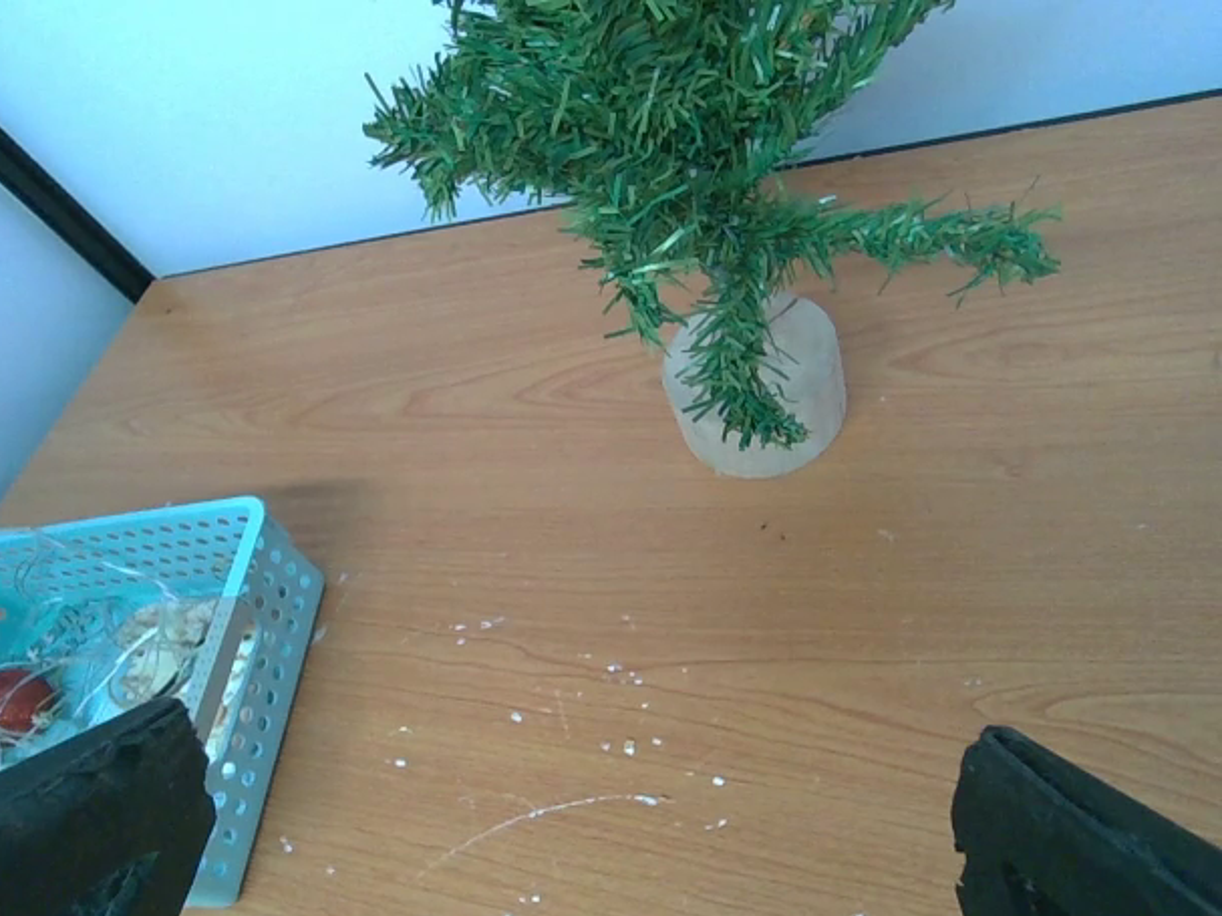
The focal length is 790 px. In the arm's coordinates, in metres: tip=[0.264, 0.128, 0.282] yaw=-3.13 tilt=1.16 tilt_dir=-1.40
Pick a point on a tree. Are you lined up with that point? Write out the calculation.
Tree: pixel (655, 111)
Spot straight below the gripper: below the image
Gap right in the image ≈ 0.007 m
Gap up in the image ≈ 0.229 m
Image right, in the arm's axes = (cos(yaw), sin(yaw)) = (cos(-3.13), sin(-3.13)) = (-1.000, -0.012)
Image up, in the arm's axes = (-sin(yaw), cos(yaw)) = (0.012, -1.000)
Move = gap right × image right + gap up × image up = 0.007 × (-1.000, -0.012) + 0.229 × (0.012, -1.000) = (-0.004, -0.229) m
Goal = tip + move = (0.264, 0.128) + (-0.004, -0.229) = (0.260, -0.101) m
Length of the move = √((-0.004)² + (-0.229)²) = 0.229 m
Lined up (within 0.02 m)? 0.229 ≥ 0.02, so no
